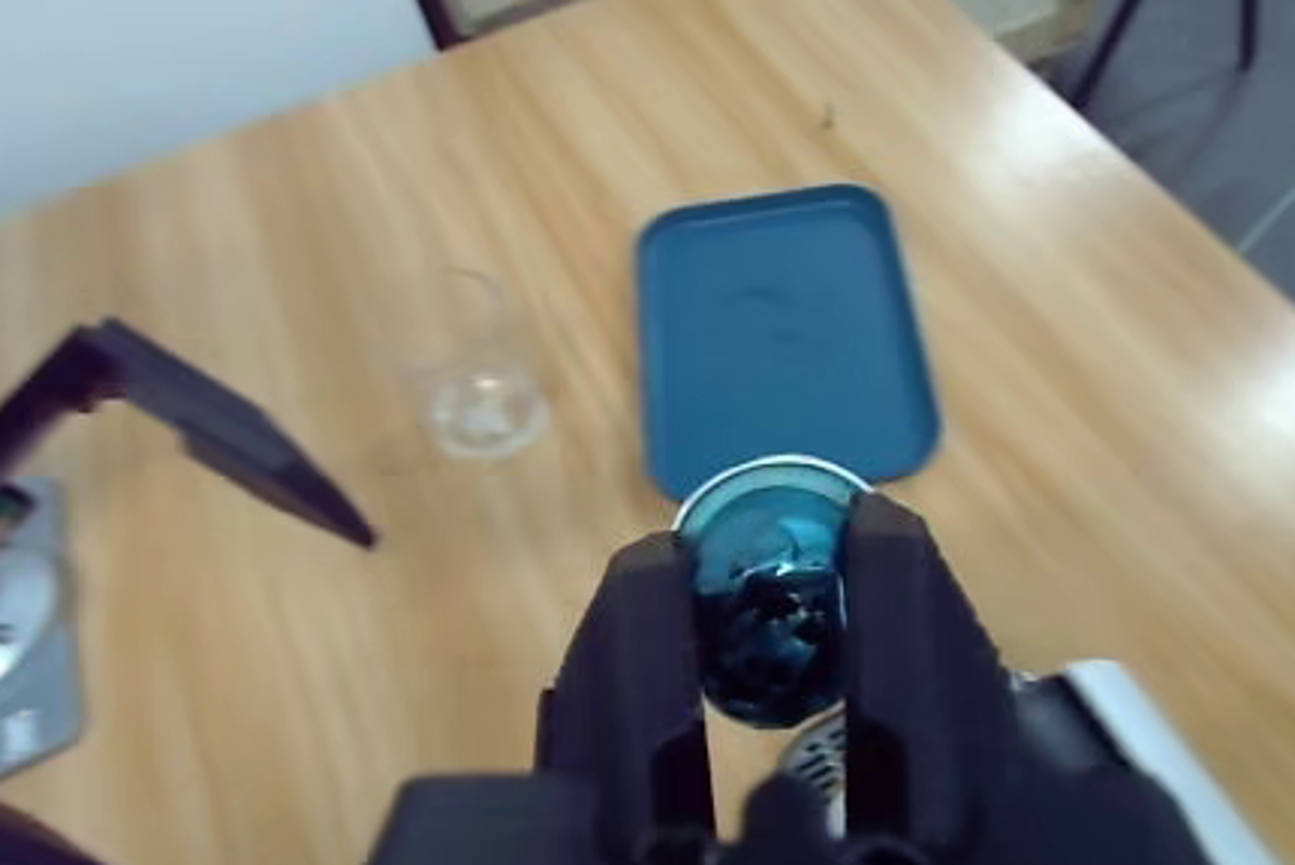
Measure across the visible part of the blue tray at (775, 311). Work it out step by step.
Physical size ≈ 16.7 cm
Opposite edges: (644, 351), (917, 327)
Apparent size = √((917 - 644)² + (351 - 327)²) = 274 px
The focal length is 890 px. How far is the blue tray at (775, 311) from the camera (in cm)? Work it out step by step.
Depth = focal length · physical size / apparent size = 890 · 16.7 / 274 = 54.2 cm
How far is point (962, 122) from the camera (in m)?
0.643
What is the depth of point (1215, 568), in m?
0.460
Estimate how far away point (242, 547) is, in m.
0.506
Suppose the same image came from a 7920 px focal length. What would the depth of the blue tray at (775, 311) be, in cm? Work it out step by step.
Depth = focal length · physical size / apparent size = 7920 · 16.7 / 274 = 482.7 cm
